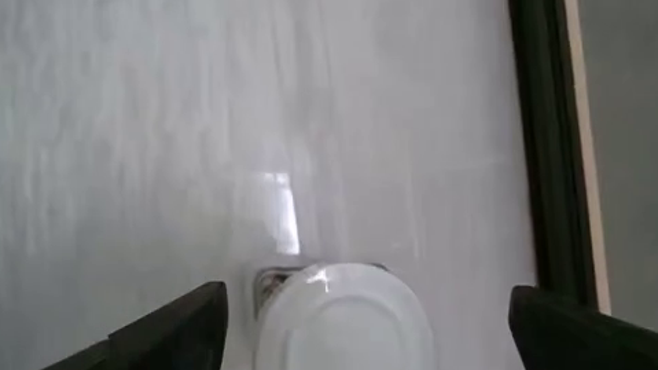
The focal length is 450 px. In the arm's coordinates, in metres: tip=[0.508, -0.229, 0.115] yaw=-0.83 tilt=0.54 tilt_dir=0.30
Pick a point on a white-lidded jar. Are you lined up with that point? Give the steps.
White-lidded jar: at (344, 356)
Where the gripper would land: (373, 300)
Offset right in the picture ~ -0.008 m
Offset up in the picture ~ -0.013 m
Picture right, in the arm's axes = (cos(yaw), sin(yaw)) = (cos(-0.83), sin(-0.83)) = (0.675, -0.738)
Picture up, in the arm's axes = (-sin(yaw), cos(yaw)) = (0.738, 0.675)
Move = offset right * picture right + offset up * picture up = -0.008 * (0.675, -0.738) + (-0.013) * (0.738, 0.675) = (-0.015, -0.003) m
Goal = tip + move = (0.508, -0.229) + (-0.015, -0.003) = (0.493, -0.232) m
Distance to move = sqrt((-0.015)**2 + (-0.003)**2) = 0.015 m
Lined up (within 0.02 m)? 0.015 < 0.02, so yes
